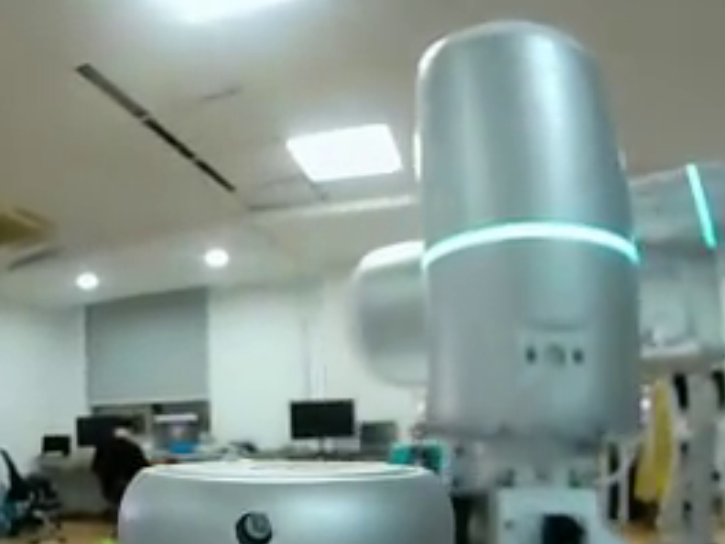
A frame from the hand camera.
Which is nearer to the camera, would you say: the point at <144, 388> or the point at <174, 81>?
the point at <174, 81>
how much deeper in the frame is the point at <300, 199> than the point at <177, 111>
134 centimetres
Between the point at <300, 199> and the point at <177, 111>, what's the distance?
147 centimetres
